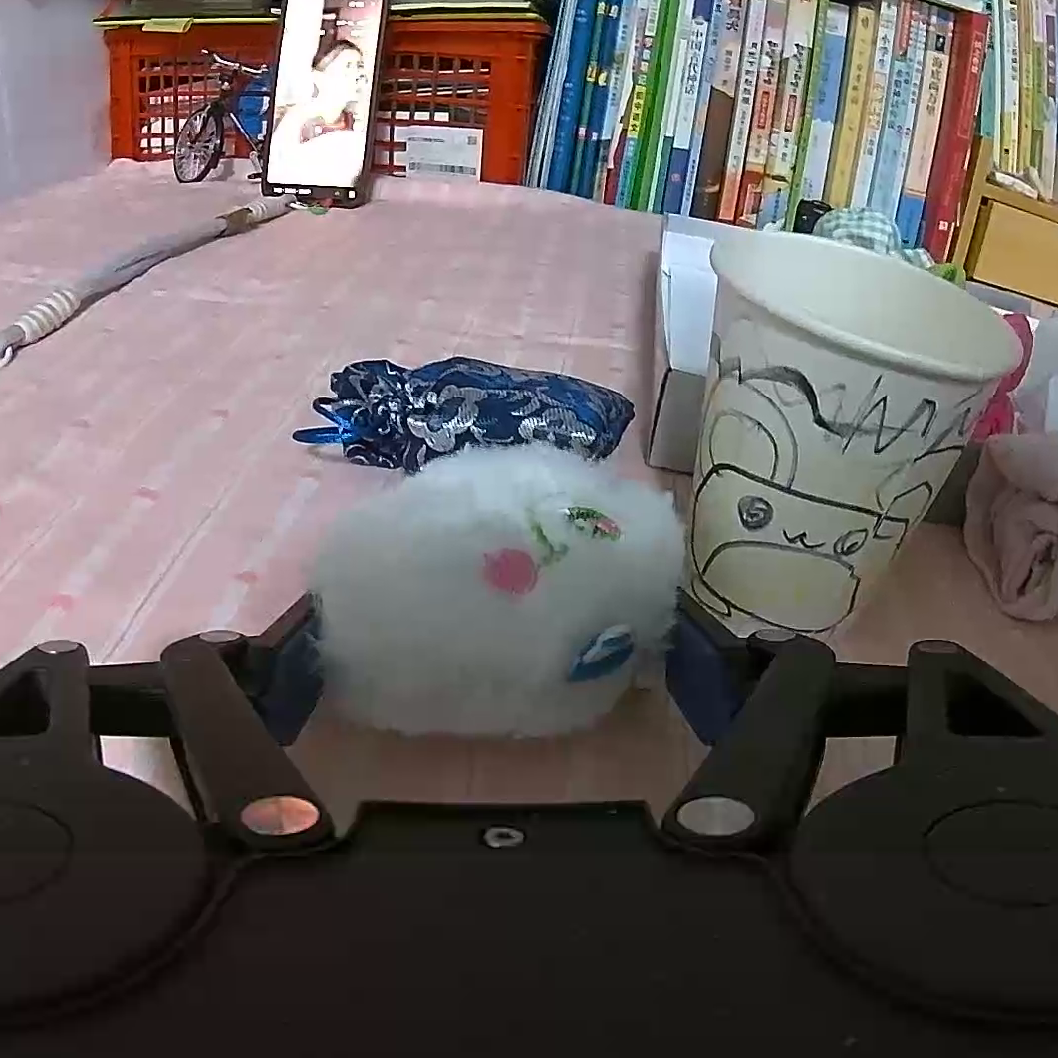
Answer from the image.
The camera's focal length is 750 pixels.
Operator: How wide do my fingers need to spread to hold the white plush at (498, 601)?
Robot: 6.6 centimetres
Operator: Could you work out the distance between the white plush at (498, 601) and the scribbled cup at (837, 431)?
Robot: 7.3 centimetres
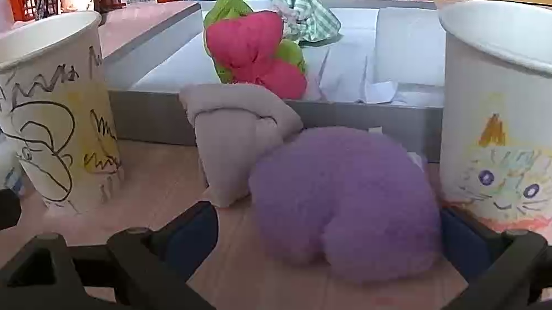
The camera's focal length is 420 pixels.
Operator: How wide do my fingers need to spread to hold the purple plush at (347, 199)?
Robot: 6.9 centimetres
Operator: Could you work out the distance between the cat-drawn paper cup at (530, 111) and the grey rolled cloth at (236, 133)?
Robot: 11.1 centimetres
